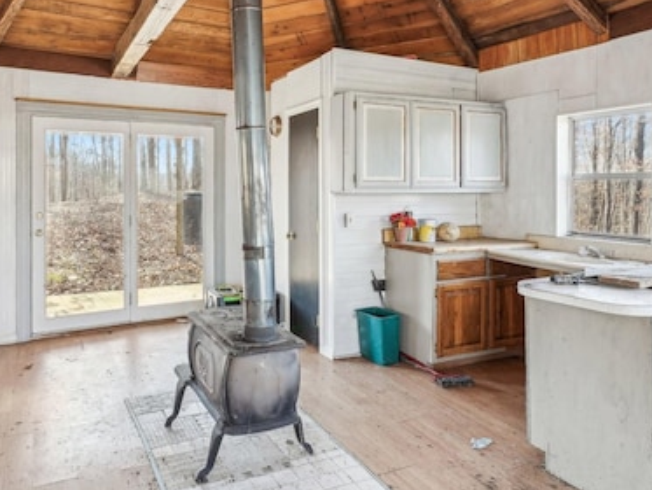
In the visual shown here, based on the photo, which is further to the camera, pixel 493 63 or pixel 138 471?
pixel 493 63

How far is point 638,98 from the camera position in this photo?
3788mm

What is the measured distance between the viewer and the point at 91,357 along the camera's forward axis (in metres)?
4.35

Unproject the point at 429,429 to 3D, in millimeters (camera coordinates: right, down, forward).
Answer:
(603, 1092, 3278)

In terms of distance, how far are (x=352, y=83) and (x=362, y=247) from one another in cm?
139

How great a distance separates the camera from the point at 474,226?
16.6ft

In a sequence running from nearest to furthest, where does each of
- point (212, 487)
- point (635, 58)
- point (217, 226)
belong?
point (212, 487) → point (635, 58) → point (217, 226)

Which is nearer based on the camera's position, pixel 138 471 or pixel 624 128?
pixel 138 471

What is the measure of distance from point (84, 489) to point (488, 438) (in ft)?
7.26

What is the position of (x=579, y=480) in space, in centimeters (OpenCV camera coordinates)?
(119, 110, 269)

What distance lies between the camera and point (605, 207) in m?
4.25

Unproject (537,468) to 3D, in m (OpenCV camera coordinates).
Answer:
(1.07, 1.13, 2.88)

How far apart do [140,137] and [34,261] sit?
161cm

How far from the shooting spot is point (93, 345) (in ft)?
15.3

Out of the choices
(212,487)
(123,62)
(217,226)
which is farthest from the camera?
(217,226)

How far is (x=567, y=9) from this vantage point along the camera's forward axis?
4118 mm

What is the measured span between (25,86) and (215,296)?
272 cm

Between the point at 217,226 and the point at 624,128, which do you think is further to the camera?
the point at 217,226

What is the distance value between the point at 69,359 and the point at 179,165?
7.32 feet

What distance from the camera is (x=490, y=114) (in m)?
4.65

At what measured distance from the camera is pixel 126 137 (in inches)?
200

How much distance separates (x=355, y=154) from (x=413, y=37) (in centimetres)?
169

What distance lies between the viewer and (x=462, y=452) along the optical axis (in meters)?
3.02
